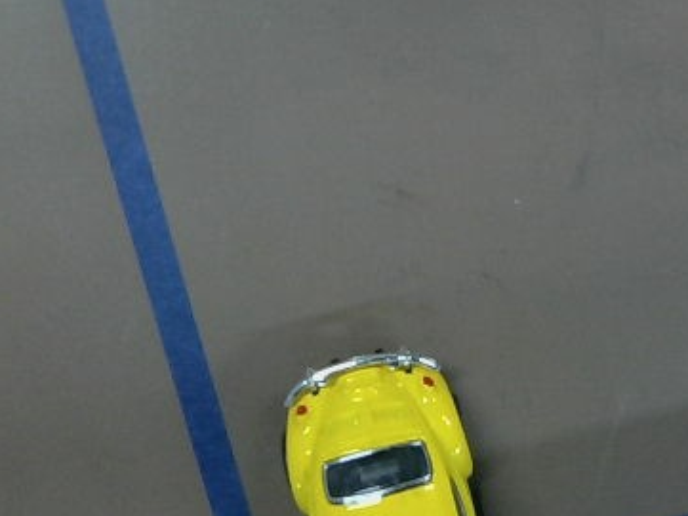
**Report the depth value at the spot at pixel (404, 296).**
241 millimeters

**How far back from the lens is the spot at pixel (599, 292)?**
237 millimeters

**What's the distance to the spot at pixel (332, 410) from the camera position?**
226 millimeters

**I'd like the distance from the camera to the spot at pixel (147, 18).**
233 millimeters

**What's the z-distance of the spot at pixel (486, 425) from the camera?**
245 millimeters

